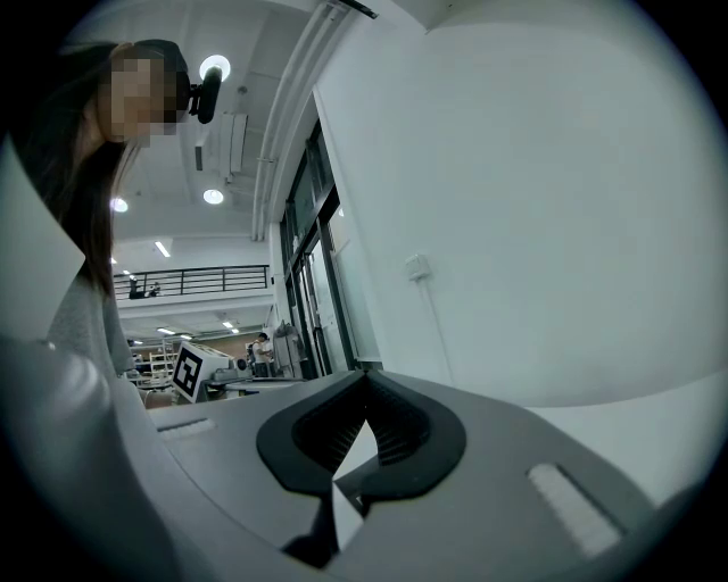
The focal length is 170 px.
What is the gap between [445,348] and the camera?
59.3 centimetres

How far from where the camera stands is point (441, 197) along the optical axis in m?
0.558

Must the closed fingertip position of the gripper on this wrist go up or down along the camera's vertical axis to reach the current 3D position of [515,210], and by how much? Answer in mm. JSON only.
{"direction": "up", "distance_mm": 273}

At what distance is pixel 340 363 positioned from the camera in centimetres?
213.5

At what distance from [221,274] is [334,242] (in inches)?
170.20

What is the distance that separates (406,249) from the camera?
722mm

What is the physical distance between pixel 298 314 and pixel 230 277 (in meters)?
2.892

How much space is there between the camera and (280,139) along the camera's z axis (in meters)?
2.675

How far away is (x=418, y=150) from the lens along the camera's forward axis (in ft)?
1.986

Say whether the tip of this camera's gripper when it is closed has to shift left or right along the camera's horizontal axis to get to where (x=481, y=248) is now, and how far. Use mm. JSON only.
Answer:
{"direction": "right", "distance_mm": 379}

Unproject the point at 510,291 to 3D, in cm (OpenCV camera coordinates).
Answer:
(42.5, 1.2, 40.4)

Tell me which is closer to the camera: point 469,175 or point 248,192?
point 469,175

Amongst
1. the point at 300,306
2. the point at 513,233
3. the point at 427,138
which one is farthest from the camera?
the point at 300,306

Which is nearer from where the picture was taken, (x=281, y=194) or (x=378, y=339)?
(x=378, y=339)

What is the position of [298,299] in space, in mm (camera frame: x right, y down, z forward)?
(-1350, 251, 3395)

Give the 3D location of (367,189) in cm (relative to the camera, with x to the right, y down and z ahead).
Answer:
(2.5, -57.0, 90.5)

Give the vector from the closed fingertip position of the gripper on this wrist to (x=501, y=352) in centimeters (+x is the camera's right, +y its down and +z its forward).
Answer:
(43.2, 15.0, 31.6)

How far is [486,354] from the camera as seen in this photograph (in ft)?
1.519

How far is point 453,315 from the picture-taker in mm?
565

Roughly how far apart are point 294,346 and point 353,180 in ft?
9.980

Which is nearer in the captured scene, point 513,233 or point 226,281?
point 513,233

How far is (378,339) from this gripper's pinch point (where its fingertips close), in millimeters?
836

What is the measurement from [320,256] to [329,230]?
0.417m

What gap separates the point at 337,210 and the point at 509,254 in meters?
2.004

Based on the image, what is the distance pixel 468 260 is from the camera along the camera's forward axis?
509 millimetres

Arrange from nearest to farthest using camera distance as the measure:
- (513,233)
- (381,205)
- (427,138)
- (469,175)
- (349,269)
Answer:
(513,233) < (469,175) < (427,138) < (381,205) < (349,269)

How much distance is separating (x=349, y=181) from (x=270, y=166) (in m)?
3.668
